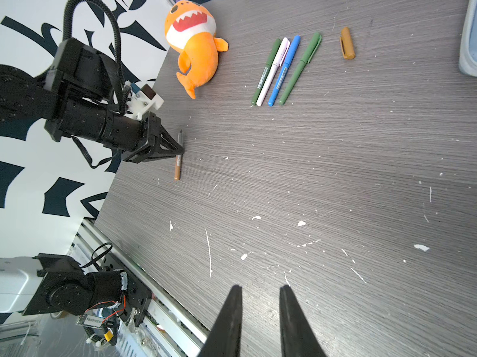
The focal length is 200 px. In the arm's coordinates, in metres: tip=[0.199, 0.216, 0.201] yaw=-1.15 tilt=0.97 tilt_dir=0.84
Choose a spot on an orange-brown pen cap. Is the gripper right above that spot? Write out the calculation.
Orange-brown pen cap: at (347, 45)
Going straight down, the gripper lands at: (339, 276)
Gap right in the image ≈ 0.064 m
Gap up in the image ≈ 0.322 m
Image right, in the arm's axes = (cos(yaw), sin(yaw)) = (cos(-1.15), sin(-1.15)) = (0.408, -0.913)
Image up, in the arm's axes = (-sin(yaw), cos(yaw)) = (0.913, 0.408)
Move = gap right × image right + gap up × image up = 0.064 × (0.408, -0.913) + 0.322 × (0.913, 0.408) = (0.320, 0.073) m
New position = tip + move = (0.199, 0.216) + (0.320, 0.073) = (0.519, 0.289) m
Distance to move = √(0.320² + 0.073²) = 0.328 m
Lined up (within 0.02 m)? 0.328 ≥ 0.02, so no
